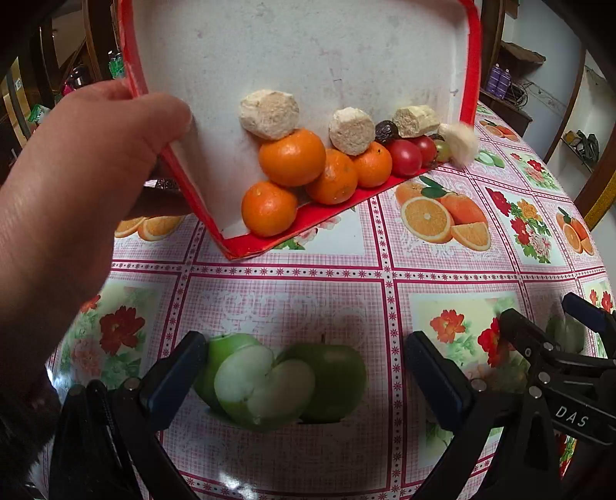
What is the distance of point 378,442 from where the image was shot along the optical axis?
0.084m

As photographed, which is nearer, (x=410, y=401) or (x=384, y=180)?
(x=410, y=401)

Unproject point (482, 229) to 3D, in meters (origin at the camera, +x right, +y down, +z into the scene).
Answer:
(0.147, -0.029, 0.153)

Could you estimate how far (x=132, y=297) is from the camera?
0.123 meters

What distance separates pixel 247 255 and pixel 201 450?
112 millimetres

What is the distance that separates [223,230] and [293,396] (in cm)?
10.1

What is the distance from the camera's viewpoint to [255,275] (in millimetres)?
132

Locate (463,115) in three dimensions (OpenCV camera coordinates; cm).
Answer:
(17.1, -16.1, 17.4)

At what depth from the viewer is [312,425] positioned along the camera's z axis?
9.0 cm

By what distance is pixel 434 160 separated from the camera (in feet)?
0.589

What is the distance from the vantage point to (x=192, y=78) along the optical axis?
0.232 ft

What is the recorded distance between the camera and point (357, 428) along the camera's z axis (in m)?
0.088

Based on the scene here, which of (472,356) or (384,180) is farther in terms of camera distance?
(384,180)

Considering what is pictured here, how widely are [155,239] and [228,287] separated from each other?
76 millimetres

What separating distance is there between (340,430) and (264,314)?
0.070m

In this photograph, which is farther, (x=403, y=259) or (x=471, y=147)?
(x=471, y=147)

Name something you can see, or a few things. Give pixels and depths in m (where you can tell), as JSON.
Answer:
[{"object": "red-rimmed white tray", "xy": [308, 50]}, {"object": "dark date", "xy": [386, 131], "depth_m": 0.152}, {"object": "green grape", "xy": [443, 150], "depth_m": 0.184}]

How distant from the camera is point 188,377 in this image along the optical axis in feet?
0.281
